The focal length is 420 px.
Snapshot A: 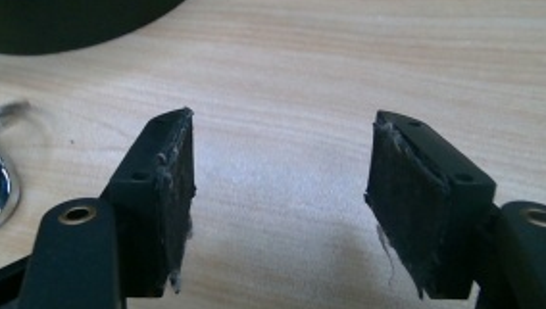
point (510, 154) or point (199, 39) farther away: point (199, 39)
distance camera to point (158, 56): 0.157 metres
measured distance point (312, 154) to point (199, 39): 0.067 metres
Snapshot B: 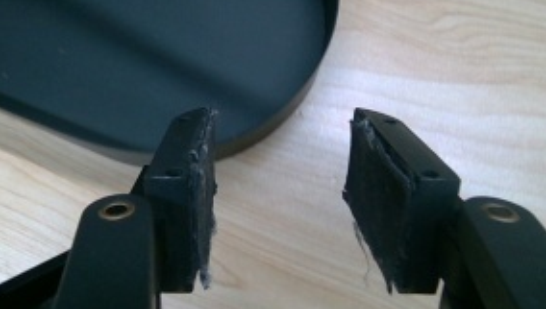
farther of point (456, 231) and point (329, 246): point (329, 246)
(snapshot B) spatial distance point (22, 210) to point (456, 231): 0.176 metres
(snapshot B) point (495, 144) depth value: 0.200 metres
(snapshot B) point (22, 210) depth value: 0.179 metres
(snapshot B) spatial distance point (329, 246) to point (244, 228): 0.037 metres
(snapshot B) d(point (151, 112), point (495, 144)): 0.161 metres
